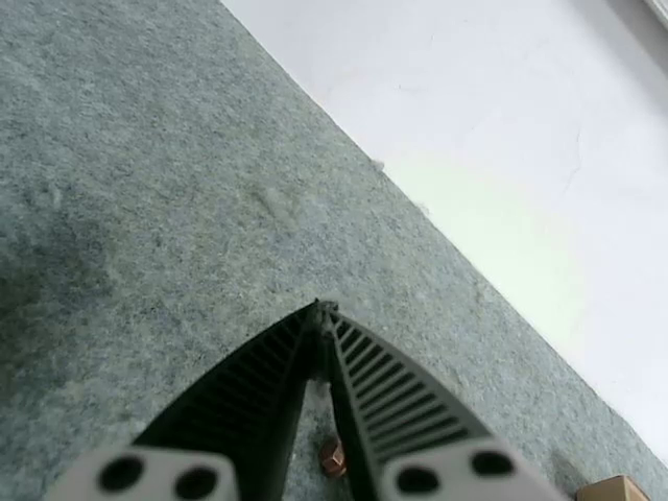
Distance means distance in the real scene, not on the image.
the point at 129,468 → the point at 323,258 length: 0.25 meters
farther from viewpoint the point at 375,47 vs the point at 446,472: The point at 375,47
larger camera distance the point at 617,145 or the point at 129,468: The point at 617,145
